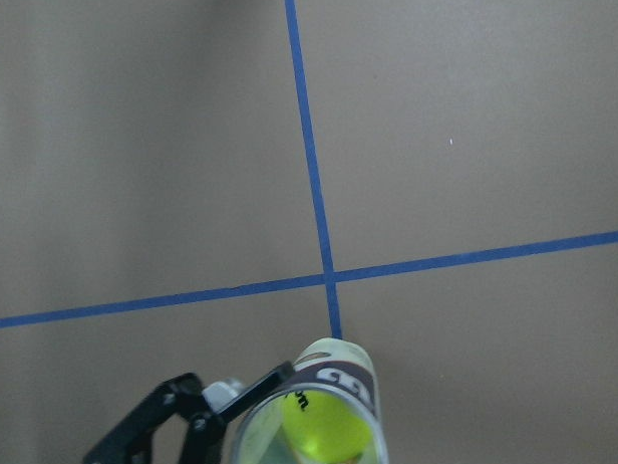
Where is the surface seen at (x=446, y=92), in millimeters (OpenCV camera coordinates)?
(132, -133, 442)

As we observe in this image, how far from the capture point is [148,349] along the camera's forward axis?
0.462 metres

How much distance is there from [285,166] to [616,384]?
0.354 meters

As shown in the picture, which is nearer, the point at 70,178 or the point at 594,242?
the point at 594,242

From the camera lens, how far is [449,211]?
0.432m

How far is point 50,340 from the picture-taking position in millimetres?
478

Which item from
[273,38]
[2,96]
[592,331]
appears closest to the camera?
[592,331]

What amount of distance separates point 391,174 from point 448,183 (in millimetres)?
54

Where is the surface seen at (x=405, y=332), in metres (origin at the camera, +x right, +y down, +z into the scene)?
(0.089, 0.093, 0.427)

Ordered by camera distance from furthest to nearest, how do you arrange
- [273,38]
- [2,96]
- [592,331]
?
1. [2,96]
2. [273,38]
3. [592,331]

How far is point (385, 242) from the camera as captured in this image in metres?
0.438

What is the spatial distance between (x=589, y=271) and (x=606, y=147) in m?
0.114

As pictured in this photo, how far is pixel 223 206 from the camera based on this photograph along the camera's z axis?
464mm

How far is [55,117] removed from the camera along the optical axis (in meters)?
0.502

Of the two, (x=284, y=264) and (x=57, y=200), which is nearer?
(x=284, y=264)

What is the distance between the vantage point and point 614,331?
1.317 feet

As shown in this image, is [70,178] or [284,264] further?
[70,178]

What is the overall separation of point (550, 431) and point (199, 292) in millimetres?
343

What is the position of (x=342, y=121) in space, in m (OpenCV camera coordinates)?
(0.033, -0.109, 0.455)

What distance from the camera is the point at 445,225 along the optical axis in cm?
43.1

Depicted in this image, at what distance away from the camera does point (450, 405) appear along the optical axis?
416 millimetres

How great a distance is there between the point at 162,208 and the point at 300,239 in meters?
0.148

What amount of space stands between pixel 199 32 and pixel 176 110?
87mm
